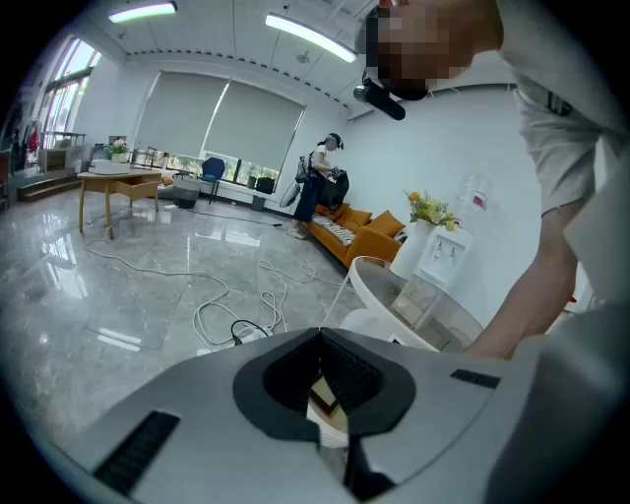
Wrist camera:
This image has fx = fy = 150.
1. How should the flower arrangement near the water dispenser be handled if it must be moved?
Gently, keeping it upright
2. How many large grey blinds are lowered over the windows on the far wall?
There are two large grey blinds lowered on the far wall.
3. Quick one: depth of the orange sofa located at (364, 236), in metres?
1.23
4. Distance, the standing person located at (319, 177) to the orange sofa located at (364, 236), in metres?
1.07
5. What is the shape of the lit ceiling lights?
Long and narrow
6. i need the depth for the spot at pixel (396, 267)
Use metres.
0.55
